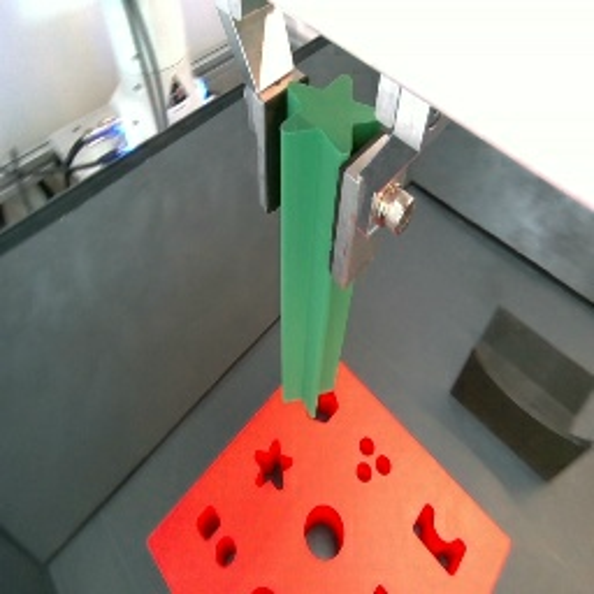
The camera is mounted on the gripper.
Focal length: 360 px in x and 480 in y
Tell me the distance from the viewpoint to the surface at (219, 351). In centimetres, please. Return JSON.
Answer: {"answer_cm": 45.0}
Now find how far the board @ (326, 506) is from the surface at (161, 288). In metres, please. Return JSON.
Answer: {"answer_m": 0.249}
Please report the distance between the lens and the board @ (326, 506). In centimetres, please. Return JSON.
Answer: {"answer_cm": 34.0}
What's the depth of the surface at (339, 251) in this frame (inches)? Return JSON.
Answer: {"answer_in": 5.4}
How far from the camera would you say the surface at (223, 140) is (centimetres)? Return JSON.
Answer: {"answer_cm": 45.2}
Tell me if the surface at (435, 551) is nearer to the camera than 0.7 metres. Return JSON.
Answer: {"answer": true}
